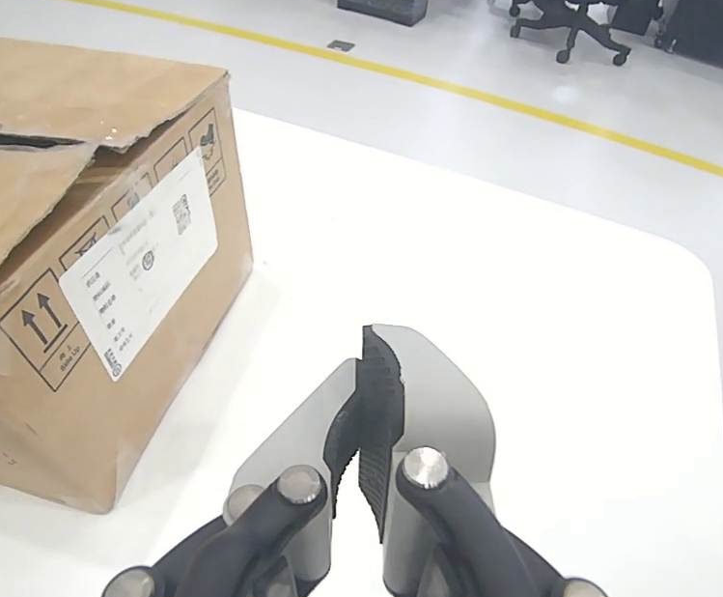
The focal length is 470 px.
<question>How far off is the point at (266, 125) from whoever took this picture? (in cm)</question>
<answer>59.8 cm</answer>
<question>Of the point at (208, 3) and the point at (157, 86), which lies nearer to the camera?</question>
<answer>The point at (157, 86)</answer>
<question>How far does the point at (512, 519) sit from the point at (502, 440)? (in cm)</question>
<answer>5.9 cm</answer>
